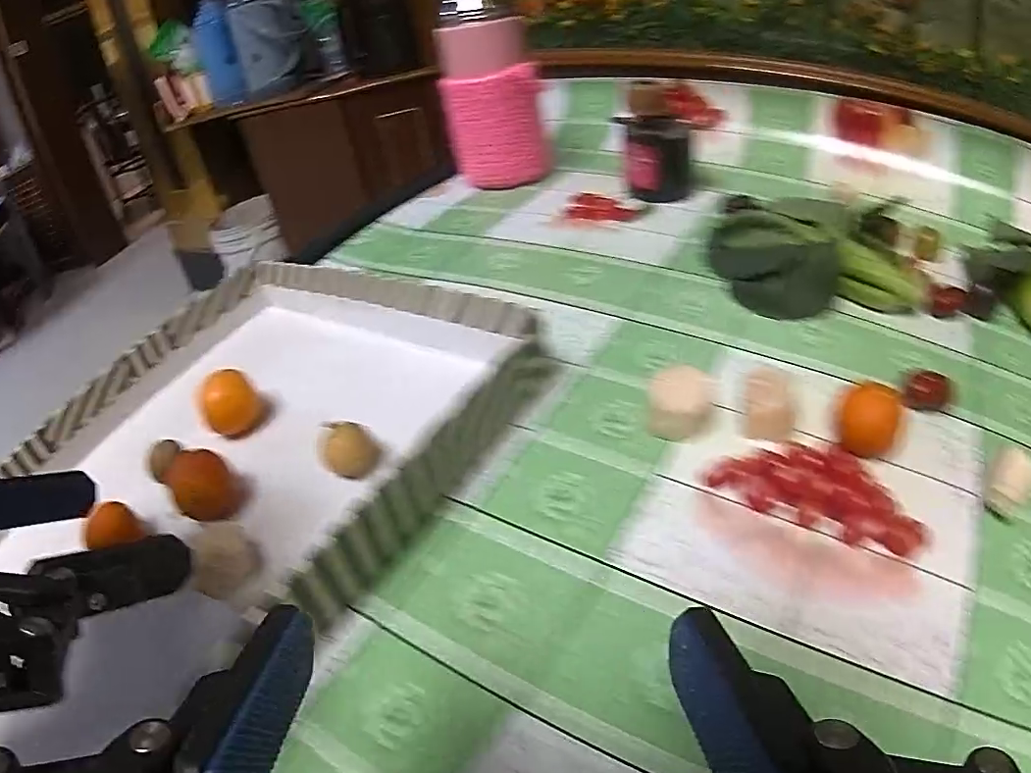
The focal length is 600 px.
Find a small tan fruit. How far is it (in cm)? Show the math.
Position in the image: (349, 450)
Opposite edges: (320, 442), (379, 457)
Size in the image = sqrt((379 - 320)^2 + (457 - 442)^2) = 61 px
Real size ≈ 2.6 cm
Distance from the camera = focal length * real size / size in the image = 600 * 2.6 / 61 = 25.6 cm
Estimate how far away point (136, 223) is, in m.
3.412
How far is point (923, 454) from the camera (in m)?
0.212
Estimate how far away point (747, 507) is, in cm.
21.3
